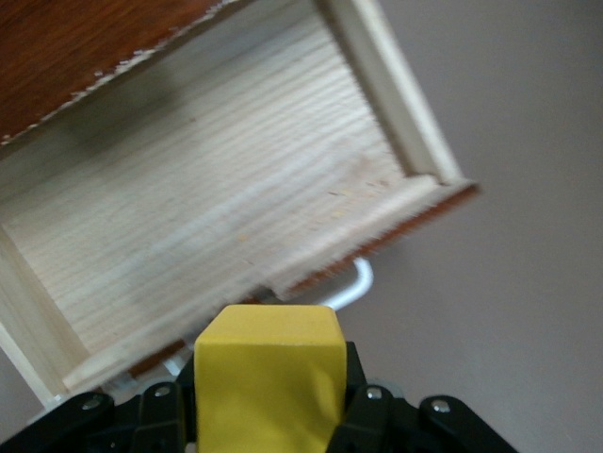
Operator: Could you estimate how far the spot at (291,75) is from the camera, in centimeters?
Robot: 27.1 centimeters
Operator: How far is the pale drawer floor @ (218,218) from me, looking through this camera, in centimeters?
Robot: 28.4 centimeters
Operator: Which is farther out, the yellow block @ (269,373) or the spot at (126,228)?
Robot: The spot at (126,228)
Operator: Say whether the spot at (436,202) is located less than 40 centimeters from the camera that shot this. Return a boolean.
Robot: True
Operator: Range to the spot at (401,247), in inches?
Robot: 16.2 inches
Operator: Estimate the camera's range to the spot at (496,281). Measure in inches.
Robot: 16.3 inches
